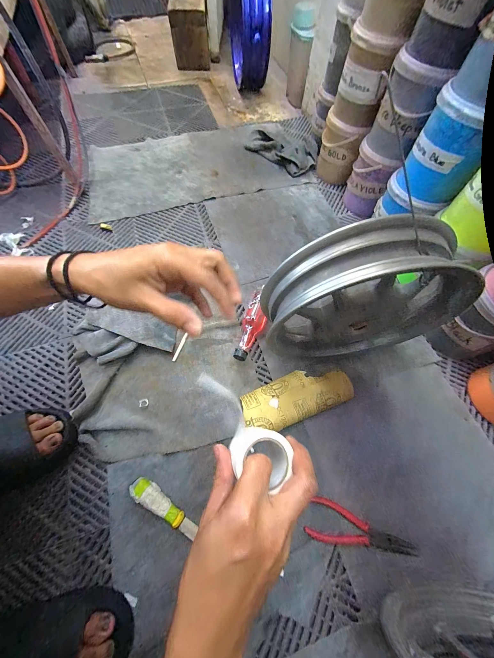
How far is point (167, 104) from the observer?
101.8 centimetres

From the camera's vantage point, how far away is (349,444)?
489 millimetres

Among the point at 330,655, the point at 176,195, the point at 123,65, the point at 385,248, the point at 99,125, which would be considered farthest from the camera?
the point at 123,65

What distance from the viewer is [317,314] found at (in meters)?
0.394

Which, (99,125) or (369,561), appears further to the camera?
(99,125)

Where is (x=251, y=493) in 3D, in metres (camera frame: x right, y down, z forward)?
(0.004, 0.128, 0.185)

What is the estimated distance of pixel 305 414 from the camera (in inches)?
18.67

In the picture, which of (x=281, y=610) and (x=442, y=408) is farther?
(x=442, y=408)

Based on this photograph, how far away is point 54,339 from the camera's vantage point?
0.568 meters

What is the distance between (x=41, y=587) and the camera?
1.260ft

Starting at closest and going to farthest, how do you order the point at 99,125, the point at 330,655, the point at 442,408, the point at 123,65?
the point at 330,655 < the point at 442,408 < the point at 99,125 < the point at 123,65

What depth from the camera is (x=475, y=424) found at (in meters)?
0.514

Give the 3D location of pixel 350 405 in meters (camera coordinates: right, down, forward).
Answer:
(0.224, 0.166, 0.515)

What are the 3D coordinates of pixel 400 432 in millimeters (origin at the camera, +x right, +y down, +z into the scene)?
(317, 213, 491)

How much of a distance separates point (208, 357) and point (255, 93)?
125.8 cm

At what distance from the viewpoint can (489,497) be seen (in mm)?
452

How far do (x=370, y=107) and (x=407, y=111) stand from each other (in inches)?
5.67

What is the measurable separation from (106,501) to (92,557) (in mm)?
78

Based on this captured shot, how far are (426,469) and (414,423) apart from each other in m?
0.084

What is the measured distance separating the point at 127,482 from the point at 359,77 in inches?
42.29

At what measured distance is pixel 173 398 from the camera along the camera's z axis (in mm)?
505

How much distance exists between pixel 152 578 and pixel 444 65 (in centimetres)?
108.8

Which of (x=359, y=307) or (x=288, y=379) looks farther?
(x=288, y=379)
